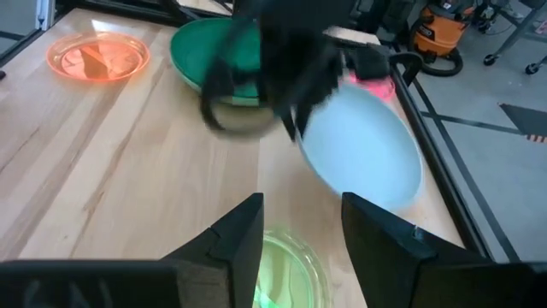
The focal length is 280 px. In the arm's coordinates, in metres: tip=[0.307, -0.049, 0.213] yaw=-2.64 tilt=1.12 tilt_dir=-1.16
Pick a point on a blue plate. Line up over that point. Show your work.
Blue plate: pixel (357, 145)
Where the gripper would land: below the picture
Gap right in the picture ≈ 0.137 m
Gap up in the picture ≈ 0.215 m
Picture right, in the arm's axes = (cos(yaw), sin(yaw)) = (cos(-2.64), sin(-2.64)) = (-0.877, -0.481)
Picture up, in the arm's axes = (-sin(yaw), cos(yaw)) = (0.481, -0.877)
Move = gap right × picture right + gap up × picture up = 0.137 × (-0.877, -0.481) + 0.215 × (0.481, -0.877) = (-0.017, -0.254) m
Goal = tip + move = (0.307, -0.049) + (-0.017, -0.254) = (0.290, -0.303) m
Distance to move = √((-0.017)² + (-0.254)²) = 0.255 m
Lined up to begin with (within 0.02 m)? 0.255 ≥ 0.02, so no
